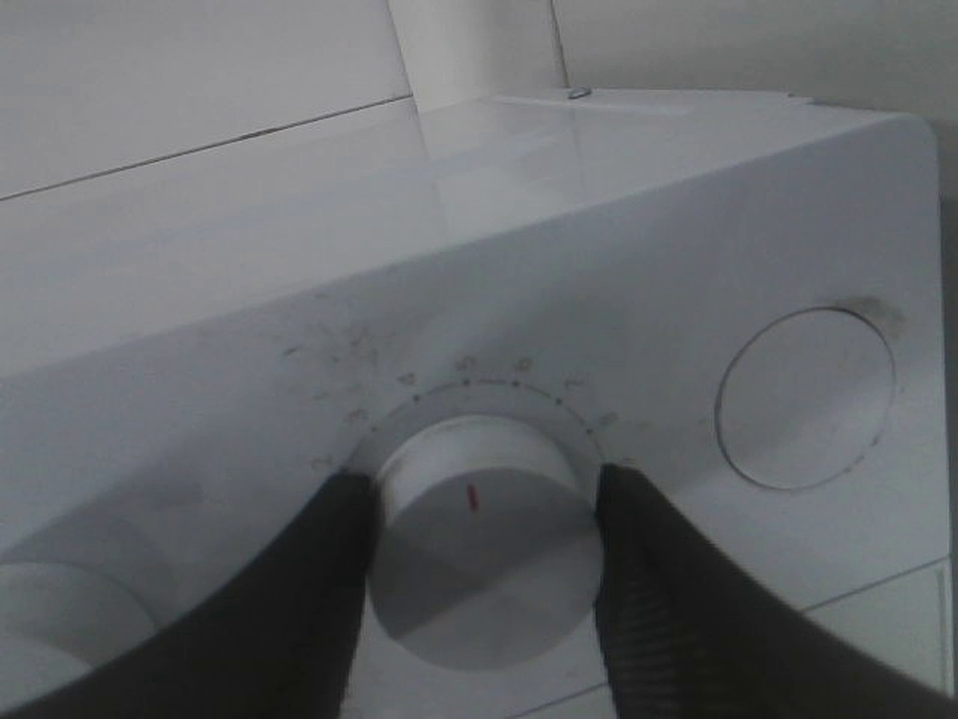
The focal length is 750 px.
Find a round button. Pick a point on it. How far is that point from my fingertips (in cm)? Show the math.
Where the fingertips would meet: pixel (479, 523), depth ≈ 12.0 cm
Round button: pixel (806, 397), depth ≈ 13.5 cm
Forward = object depth − fingertip depth = 13.5 − 12.0 = 1.5 cm
Right of the fingertips ≈ 5.8 cm
Down from the fingertips ≈ -1.9 cm
Total distance = √(forward² + right² + down²) = √(1.5² + 5.8² + (-1.9)²) = 6.3 cm
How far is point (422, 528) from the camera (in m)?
0.108
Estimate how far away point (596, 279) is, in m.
0.122
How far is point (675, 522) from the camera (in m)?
0.097
